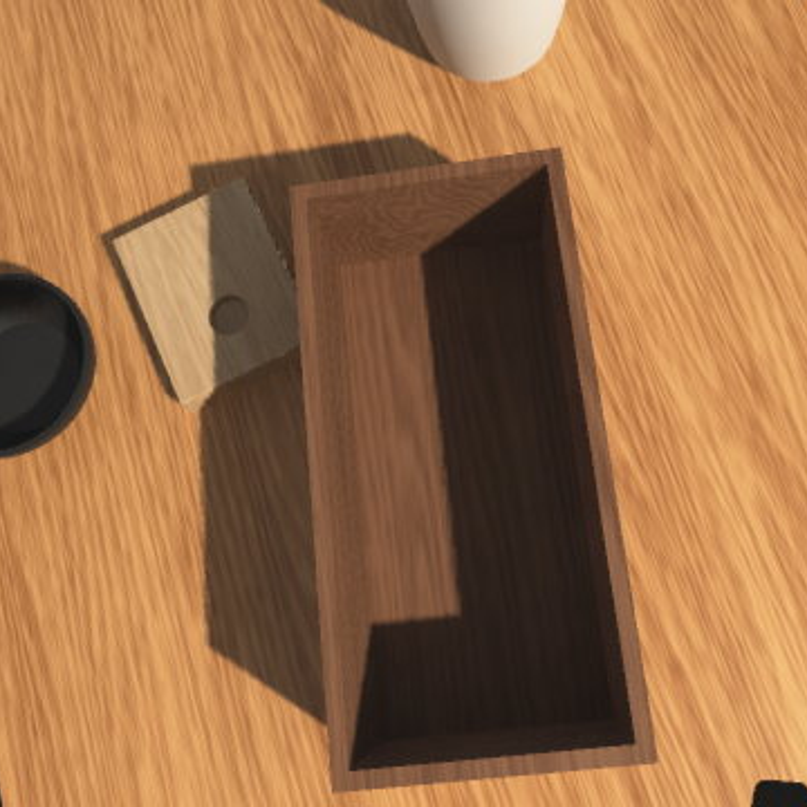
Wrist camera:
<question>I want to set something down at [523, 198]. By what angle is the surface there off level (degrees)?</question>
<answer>90°</answer>
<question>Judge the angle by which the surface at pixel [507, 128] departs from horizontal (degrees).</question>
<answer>0°</answer>
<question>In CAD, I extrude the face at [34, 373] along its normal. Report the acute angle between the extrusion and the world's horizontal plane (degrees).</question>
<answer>90°</answer>
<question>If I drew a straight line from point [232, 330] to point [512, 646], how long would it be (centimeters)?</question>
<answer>19cm</answer>
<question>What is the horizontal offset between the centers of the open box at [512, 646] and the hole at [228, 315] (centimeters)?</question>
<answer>13cm</answer>
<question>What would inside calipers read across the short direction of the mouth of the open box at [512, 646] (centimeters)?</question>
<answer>9cm</answer>
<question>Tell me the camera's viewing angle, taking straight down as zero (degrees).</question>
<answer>16°</answer>
